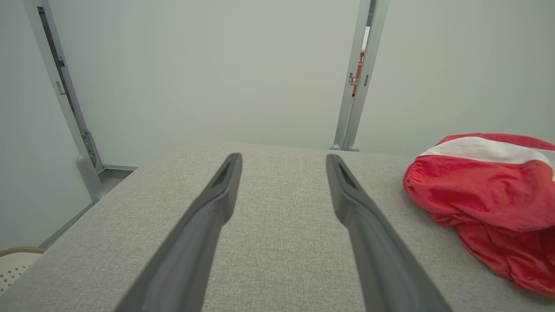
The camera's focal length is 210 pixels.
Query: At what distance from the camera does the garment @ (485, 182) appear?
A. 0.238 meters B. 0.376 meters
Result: A
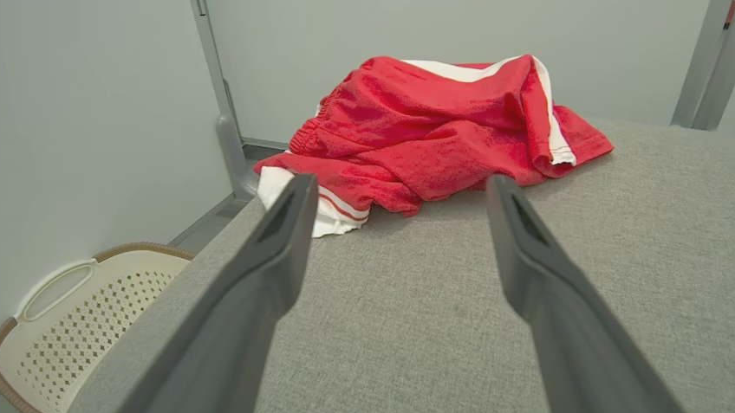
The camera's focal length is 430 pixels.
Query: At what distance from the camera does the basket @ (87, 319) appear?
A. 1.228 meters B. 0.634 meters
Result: B
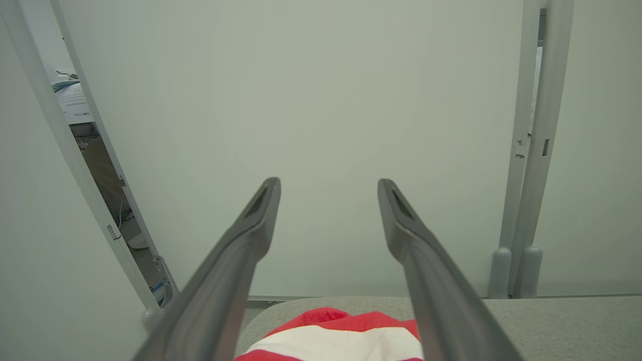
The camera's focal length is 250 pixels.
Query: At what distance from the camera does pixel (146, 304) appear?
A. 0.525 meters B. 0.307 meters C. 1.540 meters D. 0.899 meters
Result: A
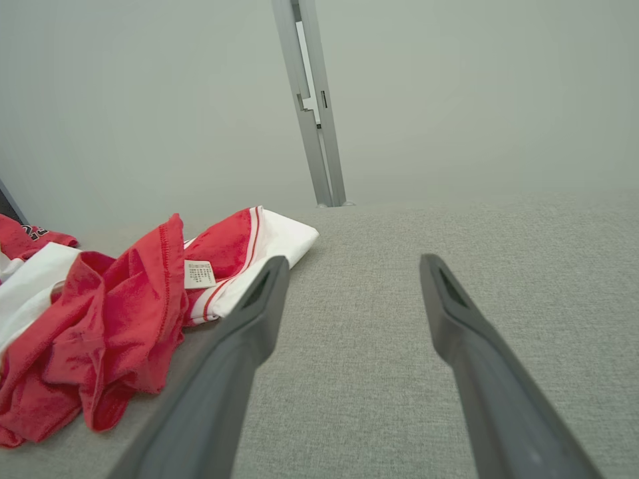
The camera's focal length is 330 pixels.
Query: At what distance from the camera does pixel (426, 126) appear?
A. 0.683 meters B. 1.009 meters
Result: A
